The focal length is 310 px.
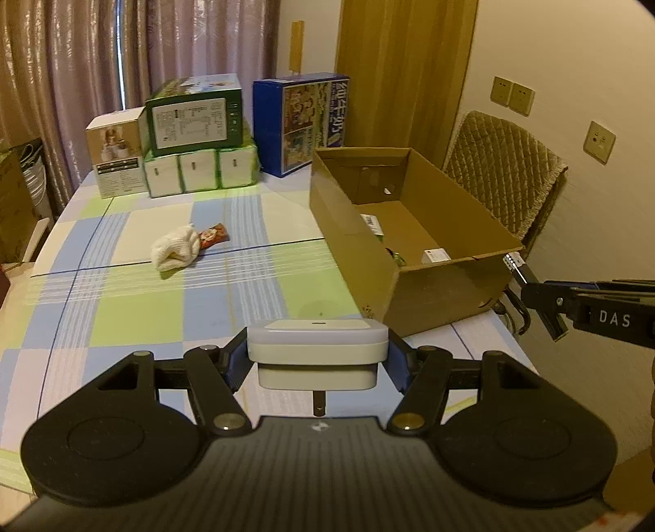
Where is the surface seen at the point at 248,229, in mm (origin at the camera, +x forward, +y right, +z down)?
(548, -130, -55)

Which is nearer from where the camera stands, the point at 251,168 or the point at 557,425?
the point at 557,425

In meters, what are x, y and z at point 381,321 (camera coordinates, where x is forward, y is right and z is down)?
(0.352, 0.073, 0.073)

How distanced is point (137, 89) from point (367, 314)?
1557 millimetres

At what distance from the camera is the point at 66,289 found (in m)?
0.389

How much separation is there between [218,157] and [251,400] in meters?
0.493

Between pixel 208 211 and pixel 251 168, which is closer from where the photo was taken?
pixel 208 211

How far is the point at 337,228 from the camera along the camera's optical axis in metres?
0.459

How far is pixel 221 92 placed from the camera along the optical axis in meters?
0.514

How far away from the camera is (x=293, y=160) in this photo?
709mm

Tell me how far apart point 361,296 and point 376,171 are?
11.81 inches

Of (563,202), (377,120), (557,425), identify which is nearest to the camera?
(557,425)

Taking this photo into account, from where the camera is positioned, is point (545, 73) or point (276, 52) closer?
point (545, 73)

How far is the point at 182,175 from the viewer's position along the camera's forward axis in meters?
0.598

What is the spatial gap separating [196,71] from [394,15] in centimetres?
102.6

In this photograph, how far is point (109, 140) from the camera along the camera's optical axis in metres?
0.513

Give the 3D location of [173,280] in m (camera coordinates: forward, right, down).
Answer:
(0.438, -0.228, 0.033)

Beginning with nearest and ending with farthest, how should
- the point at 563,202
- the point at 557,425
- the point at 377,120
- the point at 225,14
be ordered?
the point at 557,425 < the point at 563,202 < the point at 377,120 < the point at 225,14

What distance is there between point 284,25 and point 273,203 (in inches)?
42.73

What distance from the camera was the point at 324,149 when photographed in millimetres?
534

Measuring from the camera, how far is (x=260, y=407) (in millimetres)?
303

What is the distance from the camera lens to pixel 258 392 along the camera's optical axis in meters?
0.317

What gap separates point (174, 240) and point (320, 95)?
0.493 meters
